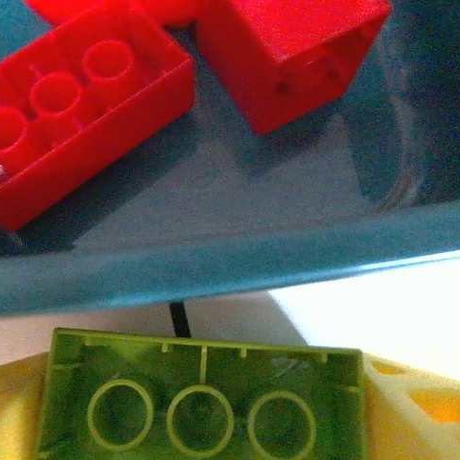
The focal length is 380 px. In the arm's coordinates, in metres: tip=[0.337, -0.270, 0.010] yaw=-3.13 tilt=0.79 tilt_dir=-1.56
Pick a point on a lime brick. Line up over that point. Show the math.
Lime brick: pixel (200, 384)
Spot straight below the gripper: (199, 370)
Offset right in the picture ≈ 0.000 m
Offset up in the picture ≈ -0.002 m
Picture right, in the arm's axes = (cos(yaw), sin(yaw)) = (cos(-3.13), sin(-3.13)) = (-1.000, -0.012)
Picture up, in the arm's axes = (-sin(yaw), cos(yaw)) = (0.012, -1.000)
Move = offset right × picture right + offset up × picture up = 0.000 × (-1.000, -0.012) + (-0.002) × (0.012, -1.000) = (0.000, 0.002) m
New position = tip + move = (0.337, -0.270) + (0.000, 0.002) = (0.337, -0.268) m
Distance to move = √(0.000² + 0.002²) = 0.002 m
Already lined up (within 0.02 m)? 0.002 < 0.02, so yes
